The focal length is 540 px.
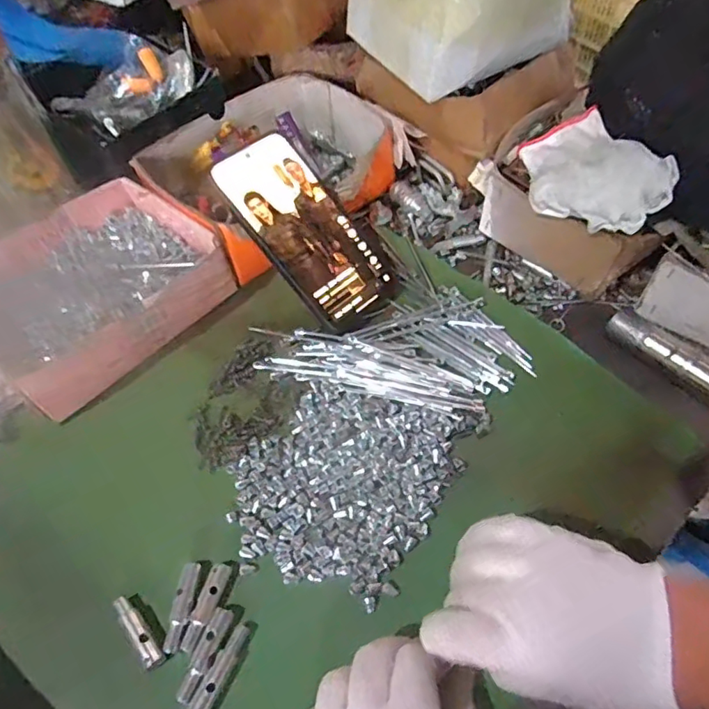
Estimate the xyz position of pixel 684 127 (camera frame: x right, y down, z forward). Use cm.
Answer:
(26.2, -17.8, 42.2)

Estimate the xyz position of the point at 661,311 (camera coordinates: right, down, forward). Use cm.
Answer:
(24.7, -3.3, 41.7)

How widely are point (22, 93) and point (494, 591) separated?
471 mm

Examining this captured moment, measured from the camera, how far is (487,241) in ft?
1.584

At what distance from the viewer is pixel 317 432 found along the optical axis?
0.384 m

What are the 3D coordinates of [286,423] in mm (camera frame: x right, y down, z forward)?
(-48, 51, 391)

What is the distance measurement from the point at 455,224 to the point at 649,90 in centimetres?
18.1

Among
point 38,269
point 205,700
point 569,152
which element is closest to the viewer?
point 205,700

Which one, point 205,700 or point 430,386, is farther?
point 430,386

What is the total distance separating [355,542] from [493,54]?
0.368 metres

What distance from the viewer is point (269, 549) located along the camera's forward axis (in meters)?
0.340

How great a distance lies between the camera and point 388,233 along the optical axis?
1.605 ft

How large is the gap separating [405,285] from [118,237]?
0.248 m

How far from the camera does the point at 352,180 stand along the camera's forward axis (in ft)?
1.564

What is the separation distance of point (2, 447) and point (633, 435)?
17.70 inches

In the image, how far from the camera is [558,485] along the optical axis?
35.9 centimetres

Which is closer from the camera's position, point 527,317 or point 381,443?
point 381,443

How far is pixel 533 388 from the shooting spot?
39.3 centimetres

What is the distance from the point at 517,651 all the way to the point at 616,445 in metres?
0.198

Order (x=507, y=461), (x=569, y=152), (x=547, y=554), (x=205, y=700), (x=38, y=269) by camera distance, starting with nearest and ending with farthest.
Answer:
1. (x=547, y=554)
2. (x=205, y=700)
3. (x=507, y=461)
4. (x=569, y=152)
5. (x=38, y=269)

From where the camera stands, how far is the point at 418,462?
0.364m

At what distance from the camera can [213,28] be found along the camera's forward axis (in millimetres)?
544

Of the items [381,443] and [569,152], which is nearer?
[381,443]
